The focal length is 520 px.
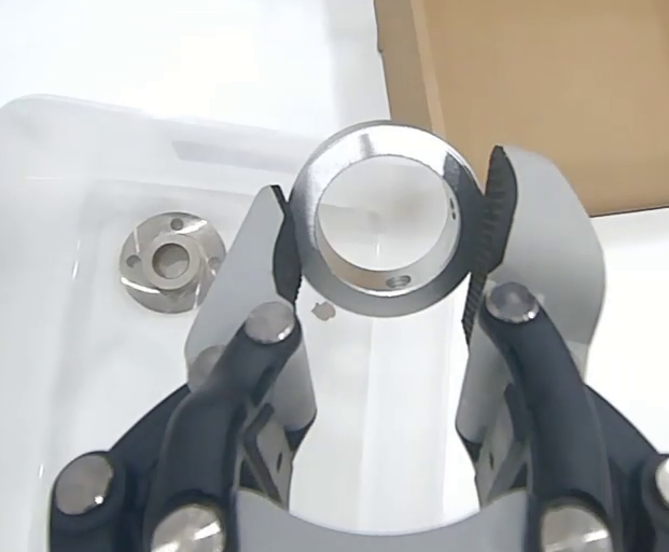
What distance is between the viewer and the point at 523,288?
8.6cm

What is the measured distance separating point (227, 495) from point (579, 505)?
0.138 feet

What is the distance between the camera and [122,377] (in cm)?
30.8

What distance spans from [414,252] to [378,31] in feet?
0.497

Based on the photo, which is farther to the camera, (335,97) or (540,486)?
(335,97)

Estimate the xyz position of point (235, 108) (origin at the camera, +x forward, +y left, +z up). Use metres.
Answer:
(0.318, 0.064, 0.099)

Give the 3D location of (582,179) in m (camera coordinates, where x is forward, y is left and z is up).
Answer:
(0.351, -0.177, 0.062)

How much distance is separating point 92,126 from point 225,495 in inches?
8.41

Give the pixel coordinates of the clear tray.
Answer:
(24, 246)

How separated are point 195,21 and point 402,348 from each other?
24.2cm

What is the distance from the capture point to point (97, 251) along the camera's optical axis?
1.002ft

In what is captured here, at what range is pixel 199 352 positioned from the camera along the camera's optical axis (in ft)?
0.304

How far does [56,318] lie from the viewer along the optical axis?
0.993 feet

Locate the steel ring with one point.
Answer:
[378,292]

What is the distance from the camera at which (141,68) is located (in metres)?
0.308

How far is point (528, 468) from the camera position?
0.071 meters

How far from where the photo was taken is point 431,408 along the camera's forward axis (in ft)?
1.102

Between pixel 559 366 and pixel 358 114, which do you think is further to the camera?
pixel 358 114

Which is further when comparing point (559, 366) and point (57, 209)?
point (57, 209)
